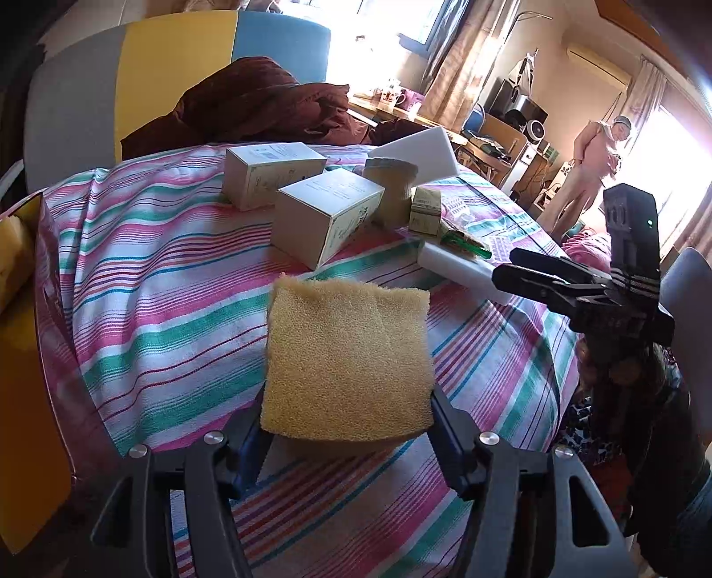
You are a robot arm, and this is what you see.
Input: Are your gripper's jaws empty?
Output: No, they're holding something.
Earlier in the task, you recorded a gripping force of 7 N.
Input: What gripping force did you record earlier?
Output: 7 N
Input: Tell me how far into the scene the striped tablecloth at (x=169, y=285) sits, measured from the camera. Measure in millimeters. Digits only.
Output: 157
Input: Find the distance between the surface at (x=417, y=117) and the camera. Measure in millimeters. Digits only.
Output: 1123
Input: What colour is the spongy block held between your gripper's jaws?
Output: The spongy block is a yellowish tan.
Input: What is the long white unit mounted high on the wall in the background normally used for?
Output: Cooling or heating the room
